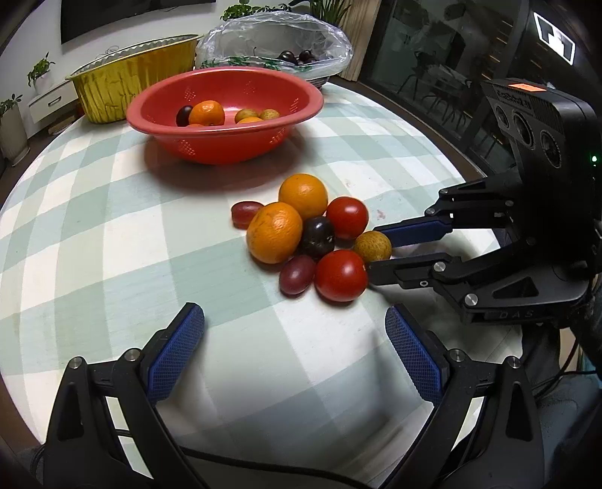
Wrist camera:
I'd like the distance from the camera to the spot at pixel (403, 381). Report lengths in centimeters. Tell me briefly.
11.5 cm from the camera.
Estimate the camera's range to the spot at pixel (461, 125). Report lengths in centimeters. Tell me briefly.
I'd estimate 166.8 cm.
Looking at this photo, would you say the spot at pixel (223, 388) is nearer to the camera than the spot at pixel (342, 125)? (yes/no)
yes
